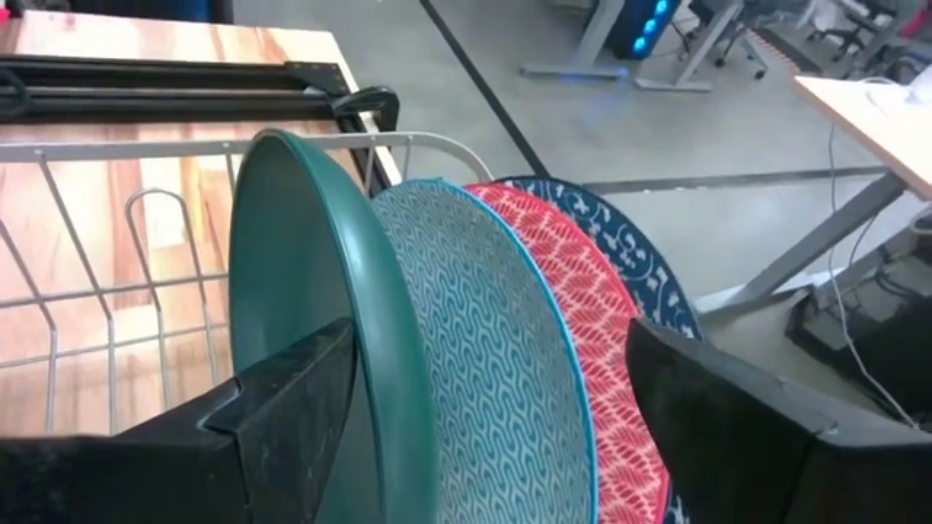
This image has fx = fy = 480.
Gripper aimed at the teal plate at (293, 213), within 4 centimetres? no
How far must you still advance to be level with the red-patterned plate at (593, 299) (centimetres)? about 6.7 centimetres
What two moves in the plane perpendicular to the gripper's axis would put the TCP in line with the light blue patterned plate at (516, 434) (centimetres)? right 0.9 centimetres / down 7.0 centimetres
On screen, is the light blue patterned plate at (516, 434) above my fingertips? no
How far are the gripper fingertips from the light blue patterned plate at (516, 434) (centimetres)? about 8.6 centimetres
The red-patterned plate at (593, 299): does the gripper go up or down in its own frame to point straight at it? down
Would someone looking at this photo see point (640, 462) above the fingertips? no
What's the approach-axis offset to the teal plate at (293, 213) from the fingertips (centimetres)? about 8.5 centimetres
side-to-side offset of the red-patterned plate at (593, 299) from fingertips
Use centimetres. right 3.8 centimetres
